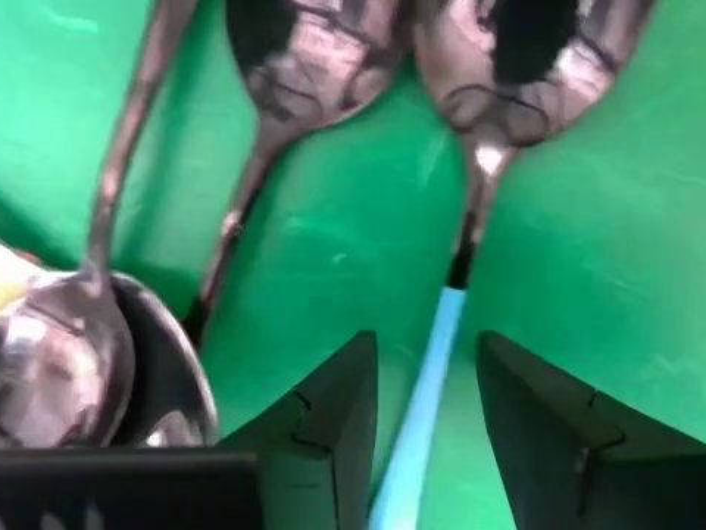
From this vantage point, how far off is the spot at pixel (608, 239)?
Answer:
Roughly 97 mm.
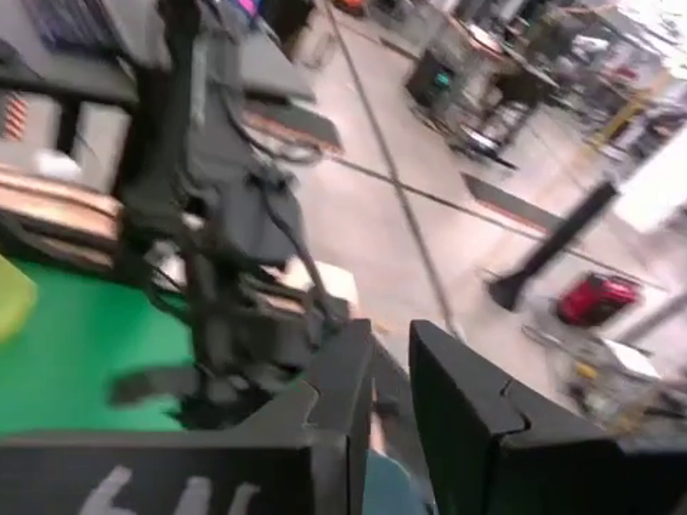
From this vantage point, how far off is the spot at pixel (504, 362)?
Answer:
Roughly 2584 mm.
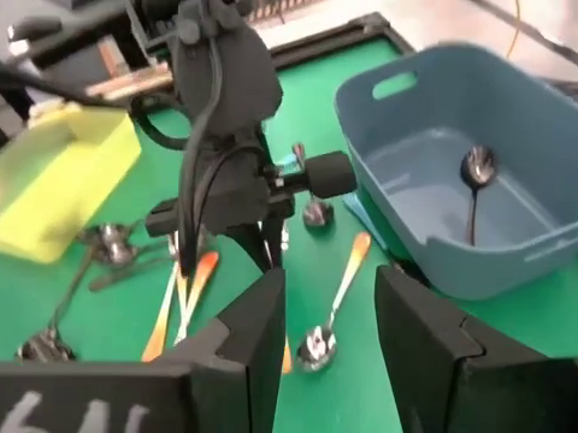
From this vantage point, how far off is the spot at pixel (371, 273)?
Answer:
Roughly 430 mm.
